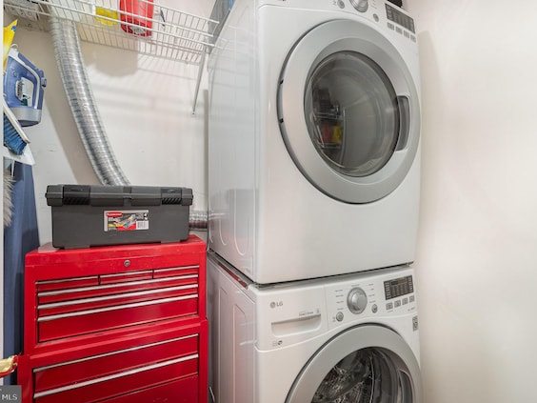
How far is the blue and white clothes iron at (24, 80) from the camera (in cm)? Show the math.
Opposite edges: (13, 44), (32, 125)
True span parallel to the image plane ≈ 29.2 cm
Span in pixels = sqrt((32 - 13)^2 + (125 - 44)^2) = 83 px
Focal length ≈ 250 px
Depth = focal length * true span / span in pixels = 250 * 29.2 / 83 = 88.0 cm
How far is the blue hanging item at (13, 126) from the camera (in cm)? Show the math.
Opposite edges: (2, 102), (27, 145)
True span parallel to the image plane ≈ 14.3 cm
Span in pixels = sqrt((27 - 2)^2 + (145 - 102)^2) = 50 px
Depth = focal length * true span / span in pixels = 250 * 14.3 / 50 = 71.5 cm
